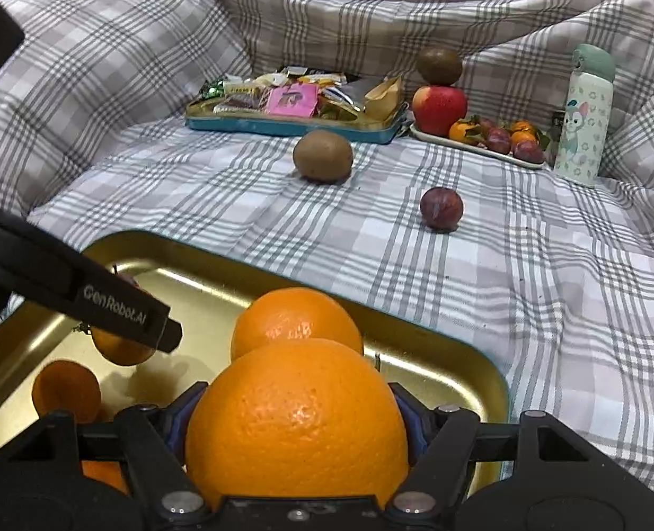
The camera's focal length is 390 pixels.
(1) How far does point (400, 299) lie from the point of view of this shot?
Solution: I'd estimate 26.0cm.
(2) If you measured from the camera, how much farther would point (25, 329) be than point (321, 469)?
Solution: My estimate is 13.9cm.
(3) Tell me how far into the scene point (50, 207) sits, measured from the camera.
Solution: 34.9cm, roughly.
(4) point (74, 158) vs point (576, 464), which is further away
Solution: Point (74, 158), by depth.
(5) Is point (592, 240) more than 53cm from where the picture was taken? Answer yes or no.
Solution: No
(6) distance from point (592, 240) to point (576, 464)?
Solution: They're about 34.9cm apart.
